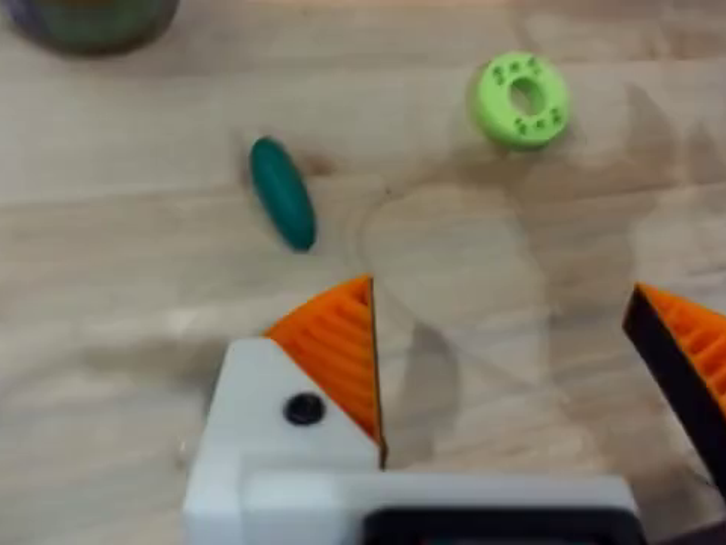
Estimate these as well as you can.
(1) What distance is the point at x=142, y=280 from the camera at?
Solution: 396 mm
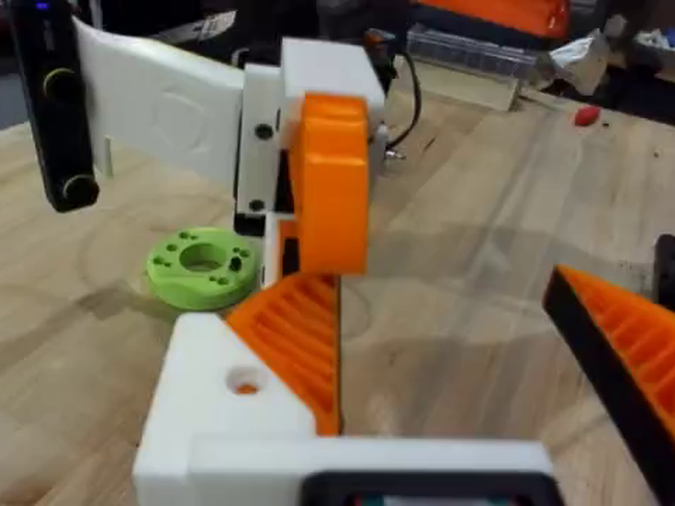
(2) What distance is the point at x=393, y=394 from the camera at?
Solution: 356 mm
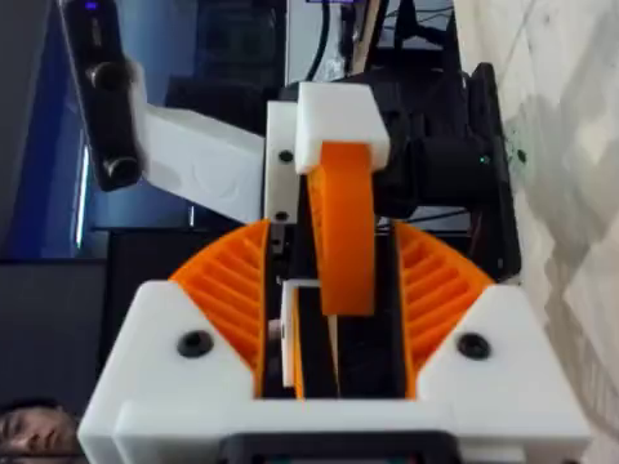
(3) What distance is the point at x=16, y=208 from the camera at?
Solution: 2103 mm
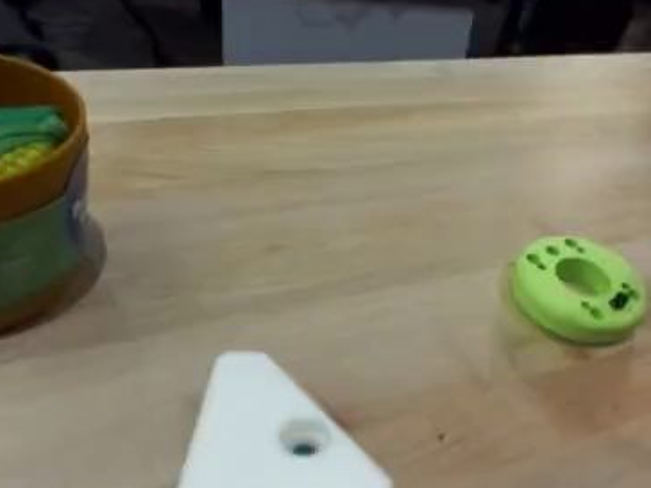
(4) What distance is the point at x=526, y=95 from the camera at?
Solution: 672 mm
